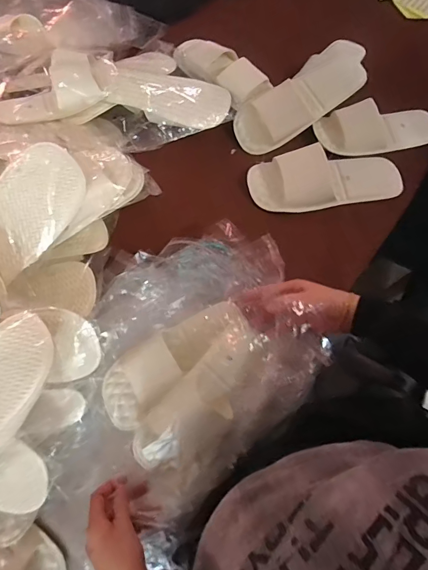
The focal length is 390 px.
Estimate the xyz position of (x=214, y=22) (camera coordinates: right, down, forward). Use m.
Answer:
(0.001, -0.659, 0.894)

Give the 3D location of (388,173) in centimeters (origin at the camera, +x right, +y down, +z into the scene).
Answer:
(32.4, -21.2, 72.1)

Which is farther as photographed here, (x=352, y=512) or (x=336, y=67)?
(x=336, y=67)

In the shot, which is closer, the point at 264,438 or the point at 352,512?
the point at 352,512

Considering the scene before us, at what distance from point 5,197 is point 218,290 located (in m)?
0.338

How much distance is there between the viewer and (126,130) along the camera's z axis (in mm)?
663

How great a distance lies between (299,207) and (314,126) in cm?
19.1

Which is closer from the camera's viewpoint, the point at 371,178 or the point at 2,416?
the point at 2,416

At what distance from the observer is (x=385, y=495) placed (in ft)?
0.906

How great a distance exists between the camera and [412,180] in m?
0.734

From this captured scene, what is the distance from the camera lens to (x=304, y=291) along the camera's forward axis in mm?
553

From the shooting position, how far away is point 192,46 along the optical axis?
76.9cm

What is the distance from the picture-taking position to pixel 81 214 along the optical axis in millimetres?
574

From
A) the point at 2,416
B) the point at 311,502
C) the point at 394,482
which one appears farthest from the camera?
the point at 2,416

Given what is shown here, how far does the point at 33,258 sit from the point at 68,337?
0.403ft

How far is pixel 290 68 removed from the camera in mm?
881

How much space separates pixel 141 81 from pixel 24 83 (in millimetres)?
221

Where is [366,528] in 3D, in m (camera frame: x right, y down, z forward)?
(0.092, 0.146, 0.269)

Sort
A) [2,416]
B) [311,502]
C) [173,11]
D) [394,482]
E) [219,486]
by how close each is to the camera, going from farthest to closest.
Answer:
[173,11]
[219,486]
[2,416]
[311,502]
[394,482]

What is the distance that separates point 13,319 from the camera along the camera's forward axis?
0.453 meters

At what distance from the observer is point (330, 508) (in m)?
0.295

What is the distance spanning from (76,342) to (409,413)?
412 millimetres

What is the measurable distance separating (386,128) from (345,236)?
24.1cm
